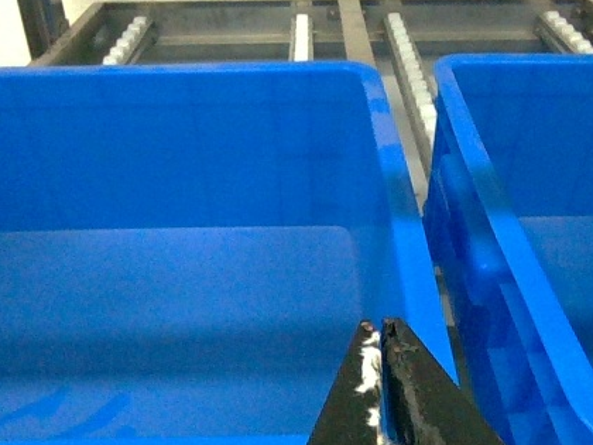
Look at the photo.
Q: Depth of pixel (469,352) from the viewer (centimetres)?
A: 36.8 cm
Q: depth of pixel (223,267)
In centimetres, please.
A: 49.4 cm
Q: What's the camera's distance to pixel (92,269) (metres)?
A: 0.500 m
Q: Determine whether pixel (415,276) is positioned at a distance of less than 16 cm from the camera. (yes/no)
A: No
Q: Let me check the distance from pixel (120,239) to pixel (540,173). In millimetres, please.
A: 378 mm
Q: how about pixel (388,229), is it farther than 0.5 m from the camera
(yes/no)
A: No
